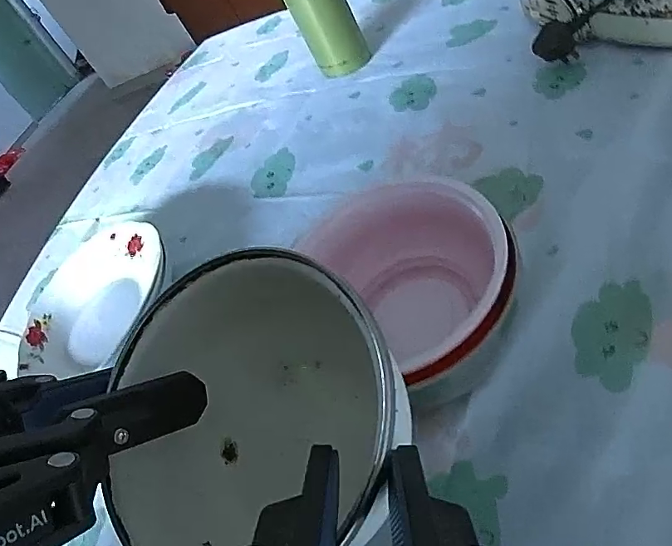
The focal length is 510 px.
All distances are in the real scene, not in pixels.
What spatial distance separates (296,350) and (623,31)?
40.6 centimetres

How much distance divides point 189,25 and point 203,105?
2.492m

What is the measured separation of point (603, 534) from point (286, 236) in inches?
11.89

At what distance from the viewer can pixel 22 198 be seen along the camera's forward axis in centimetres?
369.5

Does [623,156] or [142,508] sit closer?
[142,508]

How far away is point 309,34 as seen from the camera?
512 mm

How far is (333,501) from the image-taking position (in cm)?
9.8

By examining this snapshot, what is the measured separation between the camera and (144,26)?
329.3 cm

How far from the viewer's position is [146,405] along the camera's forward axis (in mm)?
149

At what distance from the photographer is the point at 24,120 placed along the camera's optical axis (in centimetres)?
513.5

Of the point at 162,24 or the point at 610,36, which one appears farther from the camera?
the point at 162,24

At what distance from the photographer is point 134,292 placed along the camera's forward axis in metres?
0.411

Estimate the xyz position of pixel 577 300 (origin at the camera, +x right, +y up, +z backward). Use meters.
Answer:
(0.132, -0.013, -0.257)

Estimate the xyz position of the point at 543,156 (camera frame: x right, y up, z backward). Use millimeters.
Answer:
(145, 85, -333)

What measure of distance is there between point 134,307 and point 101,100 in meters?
4.688

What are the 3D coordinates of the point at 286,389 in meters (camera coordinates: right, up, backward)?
(-0.017, -0.040, -0.174)

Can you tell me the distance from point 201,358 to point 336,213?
132 millimetres

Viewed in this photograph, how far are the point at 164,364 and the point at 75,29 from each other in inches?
175.31

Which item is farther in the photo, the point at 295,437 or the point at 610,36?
the point at 610,36

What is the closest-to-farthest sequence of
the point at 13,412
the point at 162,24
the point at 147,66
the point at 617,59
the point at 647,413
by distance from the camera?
the point at 13,412 < the point at 647,413 < the point at 617,59 < the point at 162,24 < the point at 147,66

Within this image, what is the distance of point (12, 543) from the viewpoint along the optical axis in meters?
0.082

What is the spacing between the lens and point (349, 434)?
155 mm

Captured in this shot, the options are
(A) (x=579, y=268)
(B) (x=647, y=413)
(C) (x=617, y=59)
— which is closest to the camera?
(B) (x=647, y=413)
